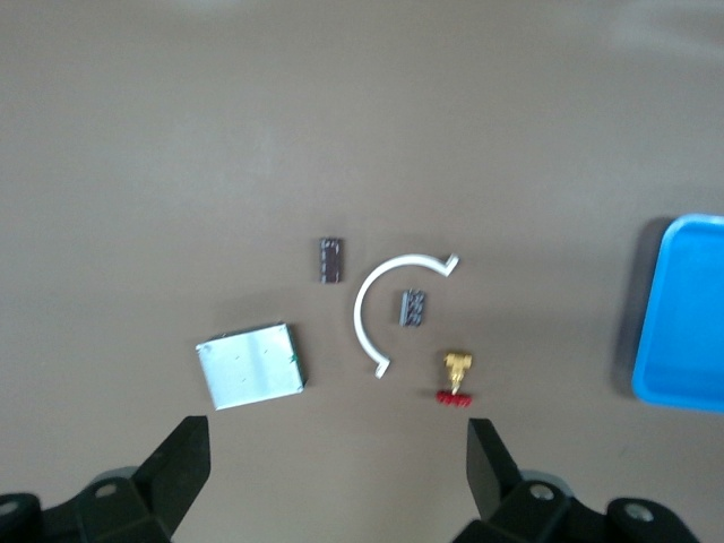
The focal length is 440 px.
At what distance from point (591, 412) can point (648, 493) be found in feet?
0.530

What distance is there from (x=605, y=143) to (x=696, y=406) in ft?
1.264

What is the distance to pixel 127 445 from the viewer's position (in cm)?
67.5

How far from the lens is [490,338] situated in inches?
24.88

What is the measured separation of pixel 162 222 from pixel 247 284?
0.149 metres

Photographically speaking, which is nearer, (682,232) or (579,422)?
(682,232)

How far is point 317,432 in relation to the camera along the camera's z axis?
66.2cm

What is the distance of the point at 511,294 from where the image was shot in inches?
24.47

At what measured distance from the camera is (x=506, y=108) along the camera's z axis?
1.923ft

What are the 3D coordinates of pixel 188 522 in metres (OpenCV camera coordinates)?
(-0.282, 0.391, 0.691)

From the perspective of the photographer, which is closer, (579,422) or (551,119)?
(551,119)

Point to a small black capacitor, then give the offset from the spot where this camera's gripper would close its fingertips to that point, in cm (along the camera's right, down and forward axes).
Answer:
(414, 309), offset (7.8, -1.7, 44.3)

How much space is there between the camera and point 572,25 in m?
0.569

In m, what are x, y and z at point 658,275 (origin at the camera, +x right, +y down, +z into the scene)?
(0.390, -0.001, 0.579)

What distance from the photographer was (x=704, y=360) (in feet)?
2.042

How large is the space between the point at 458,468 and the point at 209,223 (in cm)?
51.8

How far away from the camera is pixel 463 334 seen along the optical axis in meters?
0.632
